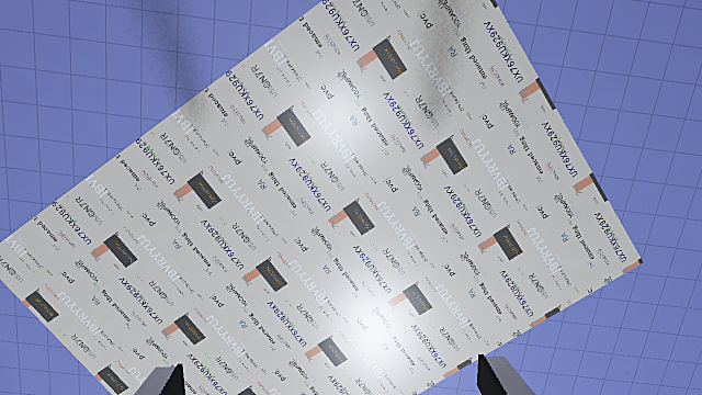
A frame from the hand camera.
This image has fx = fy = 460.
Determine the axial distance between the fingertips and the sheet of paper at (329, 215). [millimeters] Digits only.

102

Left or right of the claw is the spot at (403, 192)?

right

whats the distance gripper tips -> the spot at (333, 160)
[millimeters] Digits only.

116

